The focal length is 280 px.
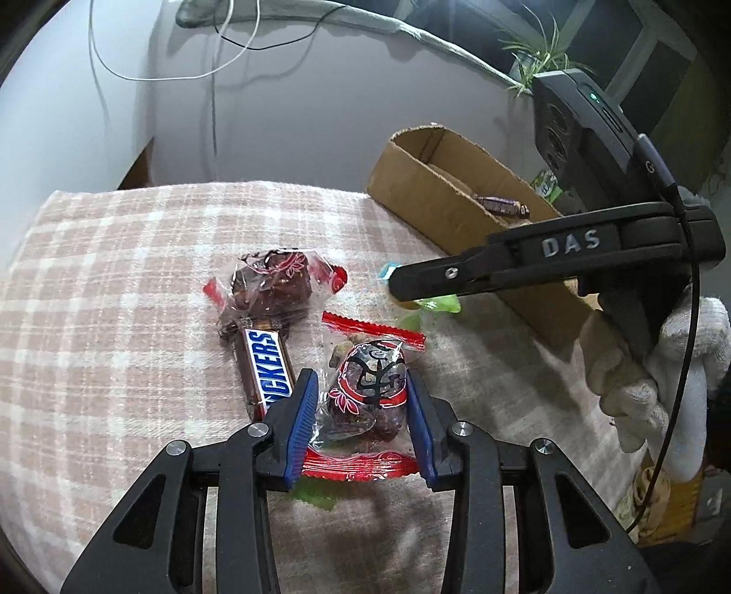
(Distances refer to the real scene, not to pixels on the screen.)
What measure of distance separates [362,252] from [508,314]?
0.481ft

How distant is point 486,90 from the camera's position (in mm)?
481

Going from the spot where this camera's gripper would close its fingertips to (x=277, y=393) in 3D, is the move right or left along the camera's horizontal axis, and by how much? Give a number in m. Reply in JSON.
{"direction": "left", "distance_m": 0.038}

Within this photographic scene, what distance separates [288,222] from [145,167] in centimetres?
57.0

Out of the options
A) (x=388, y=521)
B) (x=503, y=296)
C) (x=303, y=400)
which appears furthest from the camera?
(x=503, y=296)

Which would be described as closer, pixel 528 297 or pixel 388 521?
pixel 388 521

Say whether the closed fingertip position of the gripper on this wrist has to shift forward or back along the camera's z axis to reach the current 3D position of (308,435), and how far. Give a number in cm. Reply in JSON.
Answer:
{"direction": "back", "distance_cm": 4.0}

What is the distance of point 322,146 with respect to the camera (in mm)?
574

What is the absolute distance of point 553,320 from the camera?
0.21m

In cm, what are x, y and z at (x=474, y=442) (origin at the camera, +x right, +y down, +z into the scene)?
(3.3, 4.0, 6.8)

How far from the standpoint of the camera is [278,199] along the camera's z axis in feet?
0.70

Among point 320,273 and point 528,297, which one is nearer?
point 320,273

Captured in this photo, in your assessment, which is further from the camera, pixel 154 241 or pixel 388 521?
pixel 154 241

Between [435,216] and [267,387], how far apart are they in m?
0.19

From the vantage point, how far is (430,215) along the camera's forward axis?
8.97 inches

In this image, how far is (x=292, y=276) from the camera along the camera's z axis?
14.3cm

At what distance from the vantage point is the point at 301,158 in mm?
589

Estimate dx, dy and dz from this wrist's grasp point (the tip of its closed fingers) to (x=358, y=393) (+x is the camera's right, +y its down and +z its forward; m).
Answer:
(0.000, 0.000, -0.026)

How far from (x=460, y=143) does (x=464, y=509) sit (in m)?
0.38

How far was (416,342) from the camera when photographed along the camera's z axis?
13.0 cm

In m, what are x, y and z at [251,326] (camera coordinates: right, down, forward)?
(-0.057, 0.012, 0.138)

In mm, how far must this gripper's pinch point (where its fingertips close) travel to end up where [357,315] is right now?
58

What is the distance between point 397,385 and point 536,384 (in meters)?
0.17

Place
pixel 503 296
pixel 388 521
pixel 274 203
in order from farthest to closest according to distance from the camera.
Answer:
1. pixel 503 296
2. pixel 274 203
3. pixel 388 521

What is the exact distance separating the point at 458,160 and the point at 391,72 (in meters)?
0.32

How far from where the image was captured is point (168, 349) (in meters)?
0.13

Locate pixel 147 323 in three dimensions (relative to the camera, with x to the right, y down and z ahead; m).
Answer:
(-0.124, 0.012, 0.130)
